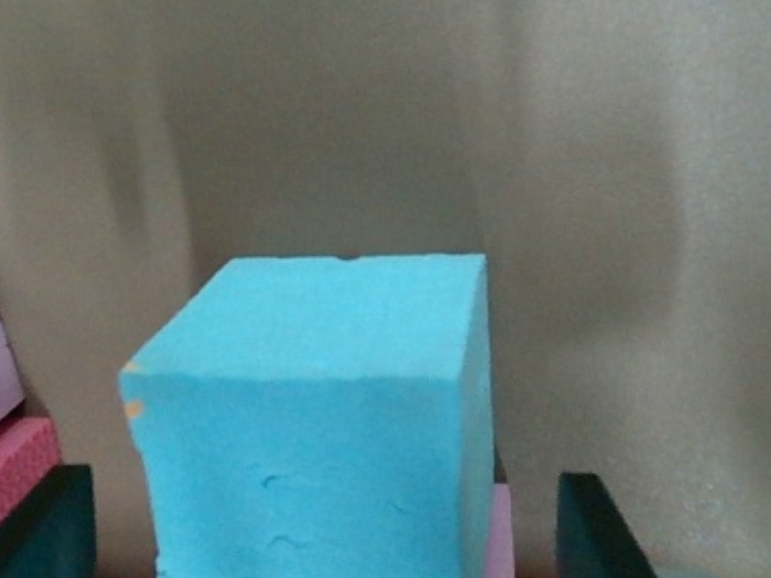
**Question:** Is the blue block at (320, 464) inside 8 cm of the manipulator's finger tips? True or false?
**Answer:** true

